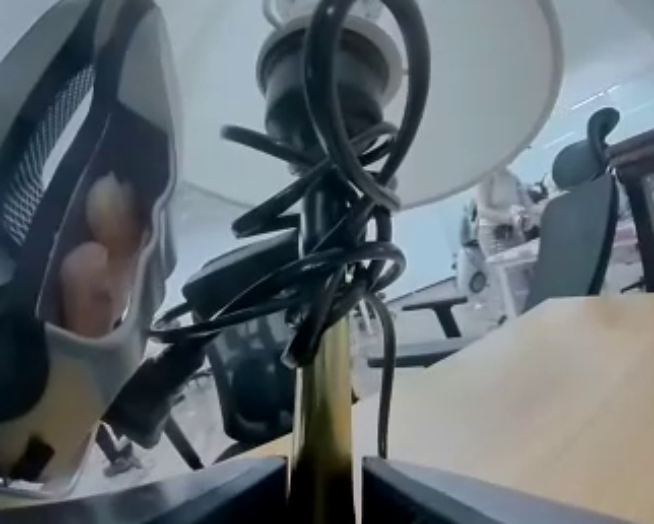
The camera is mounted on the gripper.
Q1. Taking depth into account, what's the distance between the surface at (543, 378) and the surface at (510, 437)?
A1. roughly 11.1 cm

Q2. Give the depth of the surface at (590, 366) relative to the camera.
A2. roughly 26.1 cm

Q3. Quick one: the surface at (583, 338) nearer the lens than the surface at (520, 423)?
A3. no

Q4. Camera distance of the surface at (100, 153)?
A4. roughly 7.1 cm

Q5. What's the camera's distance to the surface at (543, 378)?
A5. roughly 28.1 cm

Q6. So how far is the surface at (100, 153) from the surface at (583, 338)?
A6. roughly 49.0 cm

